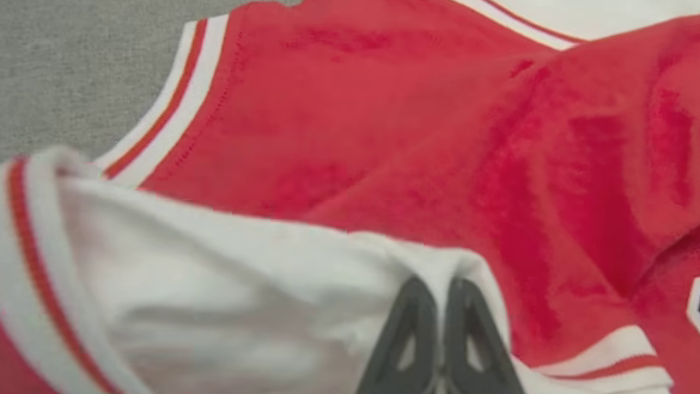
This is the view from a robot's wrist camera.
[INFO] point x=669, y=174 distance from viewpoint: 14.4 centimetres
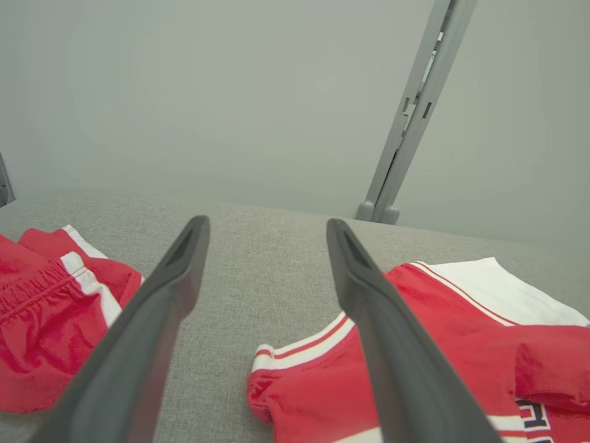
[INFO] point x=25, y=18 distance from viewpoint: 52.5 centimetres
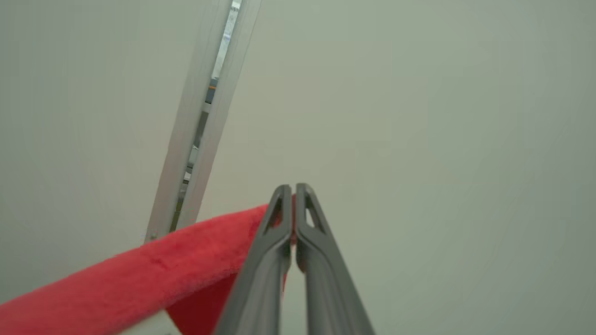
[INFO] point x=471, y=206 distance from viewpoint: 56.3 centimetres
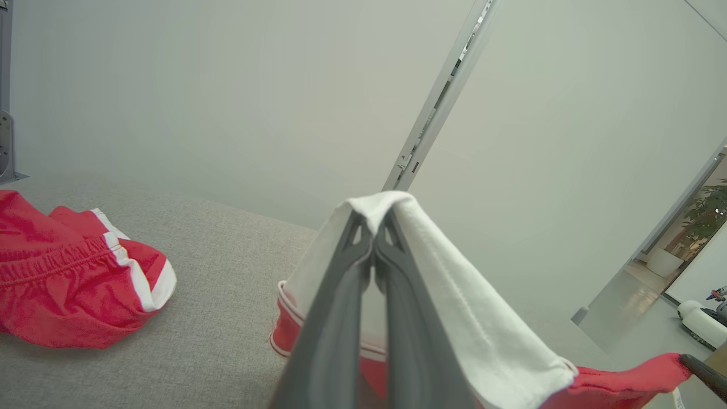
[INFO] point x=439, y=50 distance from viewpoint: 71.4 centimetres
